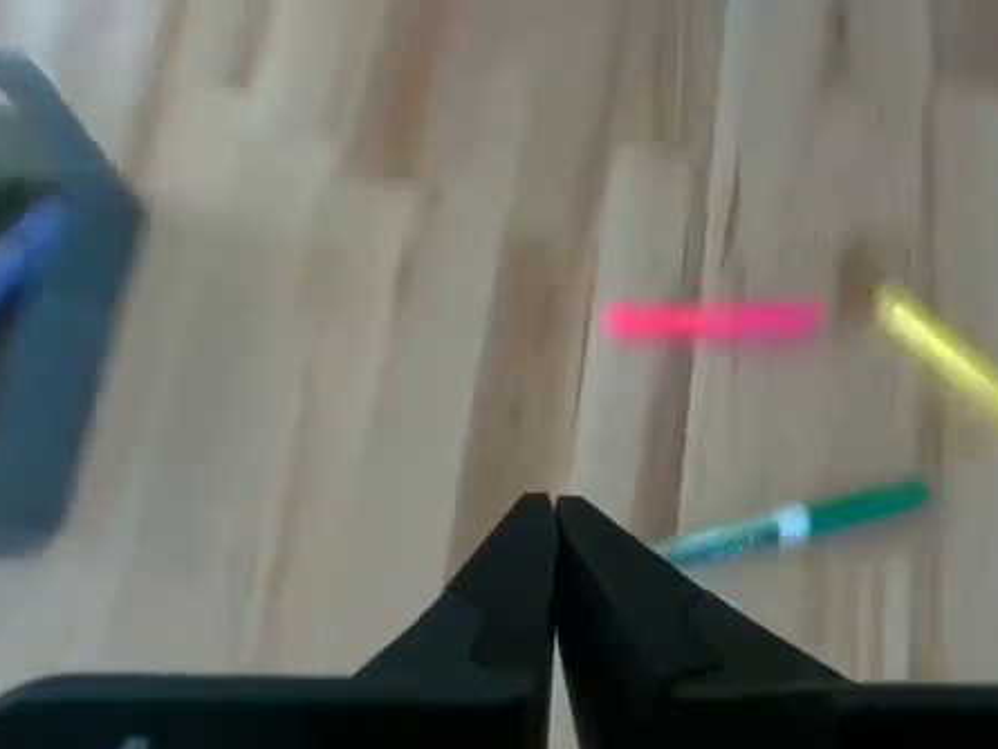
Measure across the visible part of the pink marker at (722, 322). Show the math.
True size ≈ 9.0 cm
Edges: (604, 322), (824, 322)
Size in pixels = 824 - 604 = 220 px
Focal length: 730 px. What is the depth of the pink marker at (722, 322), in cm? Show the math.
Depth = focal length × true size / size in pixels = 730 × 9.0 / 220 = 29.9 cm
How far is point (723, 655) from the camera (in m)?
0.061
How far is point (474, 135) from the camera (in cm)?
33.6
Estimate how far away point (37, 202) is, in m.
0.346
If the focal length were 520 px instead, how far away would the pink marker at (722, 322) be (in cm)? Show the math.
Depth = focal length × true size / size in pixels = 520 × 9.0 / 220 = 21.3 cm
